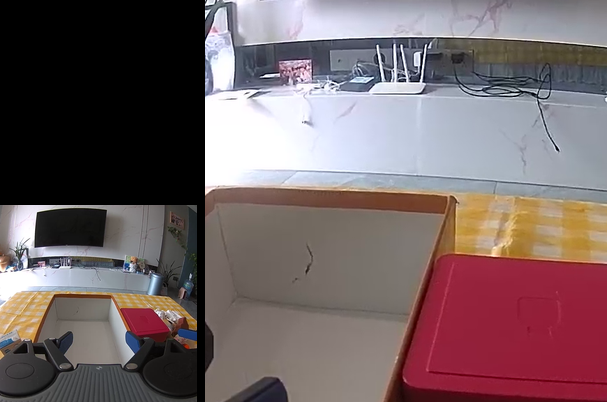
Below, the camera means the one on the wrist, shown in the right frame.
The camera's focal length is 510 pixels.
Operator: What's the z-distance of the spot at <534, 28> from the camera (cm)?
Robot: approx. 183.6 cm
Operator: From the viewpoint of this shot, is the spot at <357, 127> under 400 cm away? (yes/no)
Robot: yes
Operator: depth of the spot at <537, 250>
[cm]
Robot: approx. 53.1 cm
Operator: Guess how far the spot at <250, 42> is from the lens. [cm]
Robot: approx. 214.0 cm
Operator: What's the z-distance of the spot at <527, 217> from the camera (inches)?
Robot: approx. 24.1 in
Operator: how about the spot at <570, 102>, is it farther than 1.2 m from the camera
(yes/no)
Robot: yes
